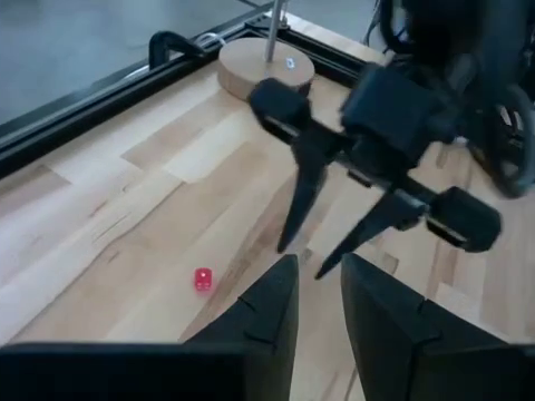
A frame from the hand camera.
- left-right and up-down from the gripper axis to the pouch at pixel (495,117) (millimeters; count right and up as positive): not in this picture
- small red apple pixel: not in this picture
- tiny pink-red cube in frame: yes
